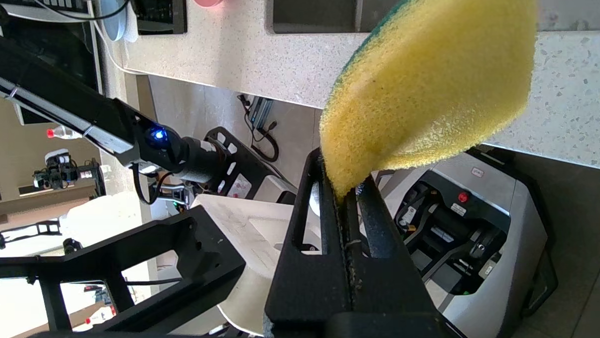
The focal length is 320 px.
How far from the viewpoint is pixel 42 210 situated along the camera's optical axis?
2889mm

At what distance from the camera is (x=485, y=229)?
38.25 inches

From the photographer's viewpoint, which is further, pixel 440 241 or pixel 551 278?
pixel 440 241

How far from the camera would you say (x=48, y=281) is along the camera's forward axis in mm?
247

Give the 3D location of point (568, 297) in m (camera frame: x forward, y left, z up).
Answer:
(0.982, -0.841, -0.402)

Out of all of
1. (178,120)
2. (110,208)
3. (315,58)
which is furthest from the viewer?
(178,120)

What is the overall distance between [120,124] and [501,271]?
0.993 metres

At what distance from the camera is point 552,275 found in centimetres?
83.7

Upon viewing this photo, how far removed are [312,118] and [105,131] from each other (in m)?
1.313

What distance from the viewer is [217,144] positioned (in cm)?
68.9

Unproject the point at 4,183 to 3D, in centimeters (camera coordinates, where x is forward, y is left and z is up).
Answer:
(268.6, 246.1, -11.8)

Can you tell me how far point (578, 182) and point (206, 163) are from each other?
3.413 ft

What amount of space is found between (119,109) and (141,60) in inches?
22.19

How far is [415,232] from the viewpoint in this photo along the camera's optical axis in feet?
3.317

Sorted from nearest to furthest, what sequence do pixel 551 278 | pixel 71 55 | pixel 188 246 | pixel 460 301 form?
pixel 188 246 → pixel 551 278 → pixel 460 301 → pixel 71 55

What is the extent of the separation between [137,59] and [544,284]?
4.437 feet

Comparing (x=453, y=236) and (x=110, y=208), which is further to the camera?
(x=110, y=208)

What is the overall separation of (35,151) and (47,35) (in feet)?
6.892

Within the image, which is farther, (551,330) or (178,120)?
(178,120)

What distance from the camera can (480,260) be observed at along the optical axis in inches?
41.12

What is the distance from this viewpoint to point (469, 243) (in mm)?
981

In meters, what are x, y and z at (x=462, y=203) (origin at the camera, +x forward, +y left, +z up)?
(0.939, -0.480, -0.102)

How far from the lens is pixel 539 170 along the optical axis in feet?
3.206
